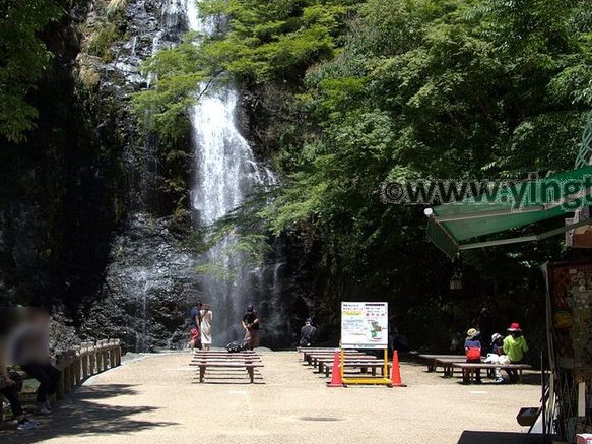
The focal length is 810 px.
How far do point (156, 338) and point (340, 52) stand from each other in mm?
12418

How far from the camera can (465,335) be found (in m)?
26.1

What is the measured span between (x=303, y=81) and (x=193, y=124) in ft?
18.9

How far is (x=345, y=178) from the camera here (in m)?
23.8

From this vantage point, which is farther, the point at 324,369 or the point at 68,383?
the point at 324,369

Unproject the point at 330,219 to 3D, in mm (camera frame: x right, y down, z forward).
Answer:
(1135, -73, 26596)

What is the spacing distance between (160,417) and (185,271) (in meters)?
17.6

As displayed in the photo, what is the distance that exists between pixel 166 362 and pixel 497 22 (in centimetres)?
1357

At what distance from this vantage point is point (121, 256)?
31.1 m

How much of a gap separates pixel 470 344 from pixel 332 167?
7037 mm

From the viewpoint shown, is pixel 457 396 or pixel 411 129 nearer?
pixel 457 396

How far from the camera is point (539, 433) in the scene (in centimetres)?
1115

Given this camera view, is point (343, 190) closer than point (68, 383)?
No

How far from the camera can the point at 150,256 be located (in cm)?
3092

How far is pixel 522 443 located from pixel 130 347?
2151 cm

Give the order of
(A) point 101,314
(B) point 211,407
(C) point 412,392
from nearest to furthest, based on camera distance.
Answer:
(B) point 211,407 < (C) point 412,392 < (A) point 101,314

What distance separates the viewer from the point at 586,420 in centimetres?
895

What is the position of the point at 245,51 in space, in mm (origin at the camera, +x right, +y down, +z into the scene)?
(-1722, -5789, 27210)

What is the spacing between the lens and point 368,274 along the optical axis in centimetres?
2880

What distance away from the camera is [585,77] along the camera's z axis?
57.9 ft

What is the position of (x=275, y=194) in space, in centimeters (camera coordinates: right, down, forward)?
(-71, -97, 2831)

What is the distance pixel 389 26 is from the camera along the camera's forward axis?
21909 millimetres

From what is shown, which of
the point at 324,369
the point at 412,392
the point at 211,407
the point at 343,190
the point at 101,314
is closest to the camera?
the point at 211,407
